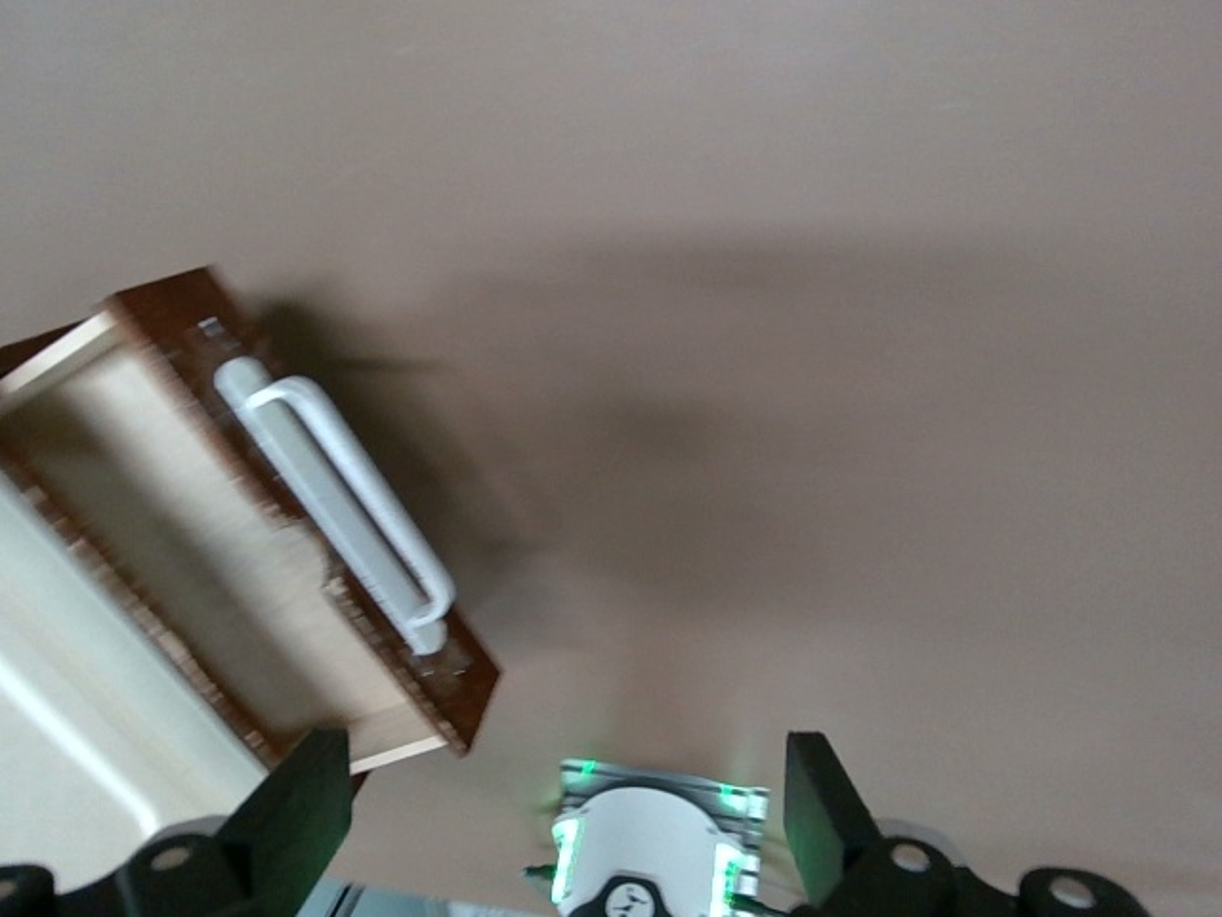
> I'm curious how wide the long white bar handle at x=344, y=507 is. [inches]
About 1.7 in across.
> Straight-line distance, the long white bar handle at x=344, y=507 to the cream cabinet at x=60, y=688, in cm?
Somewhere around 16.9 cm.
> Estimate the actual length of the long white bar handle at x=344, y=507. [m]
Roughly 0.203 m at its longest.
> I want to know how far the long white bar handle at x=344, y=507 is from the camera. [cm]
That's 42.1 cm.
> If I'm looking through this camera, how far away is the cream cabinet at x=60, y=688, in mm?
385 mm.
